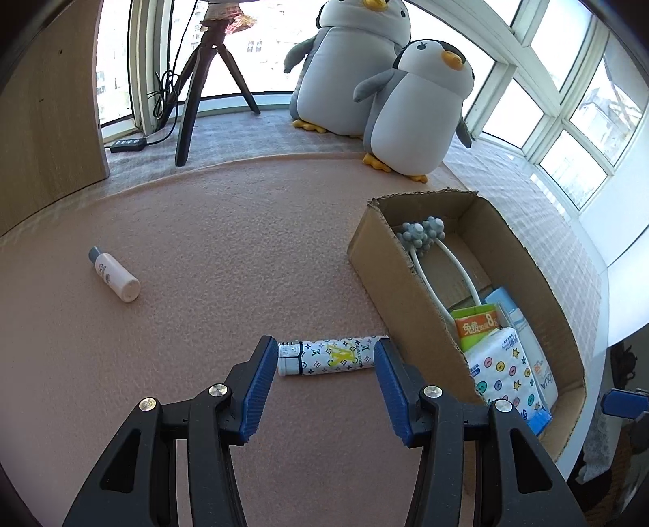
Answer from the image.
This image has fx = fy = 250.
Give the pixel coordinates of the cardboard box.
(365, 259)

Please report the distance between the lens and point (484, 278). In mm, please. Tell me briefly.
Somewhere near 245 mm.

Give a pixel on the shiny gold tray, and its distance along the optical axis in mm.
I don't see a shiny gold tray.

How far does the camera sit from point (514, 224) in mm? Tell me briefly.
Roughly 372 mm from the viewpoint.

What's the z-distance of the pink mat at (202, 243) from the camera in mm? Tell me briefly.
About 196 mm.

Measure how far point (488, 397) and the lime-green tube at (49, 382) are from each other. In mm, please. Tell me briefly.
There isn't a lime-green tube in this view.

